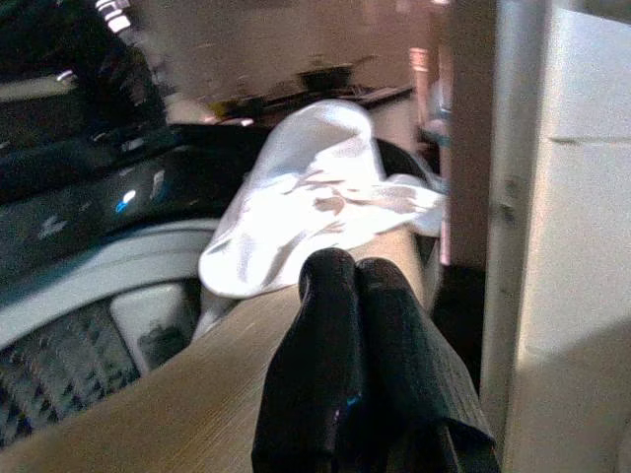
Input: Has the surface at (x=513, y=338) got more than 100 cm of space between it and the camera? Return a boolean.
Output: false
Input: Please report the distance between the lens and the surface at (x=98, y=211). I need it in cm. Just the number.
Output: 49.9
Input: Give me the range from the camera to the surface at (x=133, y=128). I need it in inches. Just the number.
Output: 20.2
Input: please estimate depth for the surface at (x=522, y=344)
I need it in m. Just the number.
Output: 0.486
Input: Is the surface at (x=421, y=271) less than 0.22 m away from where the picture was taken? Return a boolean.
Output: false
